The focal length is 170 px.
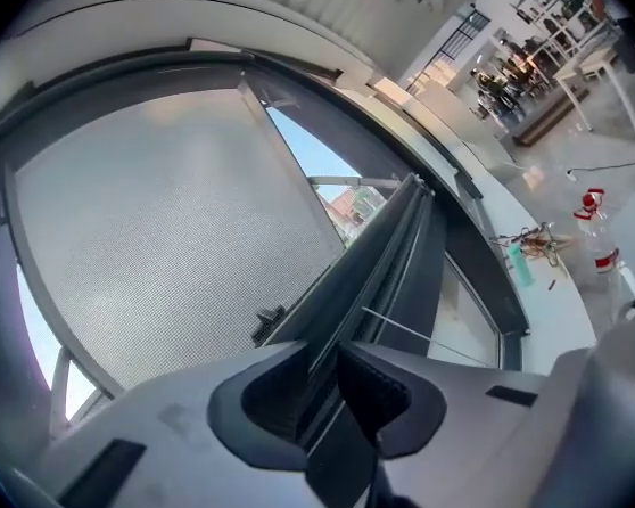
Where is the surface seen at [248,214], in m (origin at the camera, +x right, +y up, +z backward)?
(-0.197, 0.113, -0.470)

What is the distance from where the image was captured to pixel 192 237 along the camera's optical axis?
368 mm

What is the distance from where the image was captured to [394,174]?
1.355 feet

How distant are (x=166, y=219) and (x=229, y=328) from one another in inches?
12.05

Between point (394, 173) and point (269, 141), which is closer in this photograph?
point (394, 173)

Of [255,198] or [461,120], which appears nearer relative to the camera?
[255,198]

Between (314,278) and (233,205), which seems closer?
(233,205)

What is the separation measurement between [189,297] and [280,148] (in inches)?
21.01

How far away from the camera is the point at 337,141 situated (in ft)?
1.53

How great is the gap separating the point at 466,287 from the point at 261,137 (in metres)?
0.86

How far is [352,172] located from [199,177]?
440mm

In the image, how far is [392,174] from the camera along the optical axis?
418 mm

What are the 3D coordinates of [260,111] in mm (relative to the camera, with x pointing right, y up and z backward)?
(-205, 502, -490)

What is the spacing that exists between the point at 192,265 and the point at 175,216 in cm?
12.7

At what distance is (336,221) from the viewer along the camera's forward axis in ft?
2.05

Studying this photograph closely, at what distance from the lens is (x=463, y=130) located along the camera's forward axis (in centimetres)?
170.1

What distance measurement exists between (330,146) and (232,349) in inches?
25.39

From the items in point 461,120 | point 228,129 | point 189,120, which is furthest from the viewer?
point 461,120

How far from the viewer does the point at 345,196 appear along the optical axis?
0.56 m

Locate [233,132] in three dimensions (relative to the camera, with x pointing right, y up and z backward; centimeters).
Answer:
(-27.2, 39.1, -46.0)

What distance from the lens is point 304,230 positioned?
583 mm

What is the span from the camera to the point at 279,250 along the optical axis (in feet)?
1.68

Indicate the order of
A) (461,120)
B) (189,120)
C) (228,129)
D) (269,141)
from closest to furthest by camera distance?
(189,120), (228,129), (269,141), (461,120)
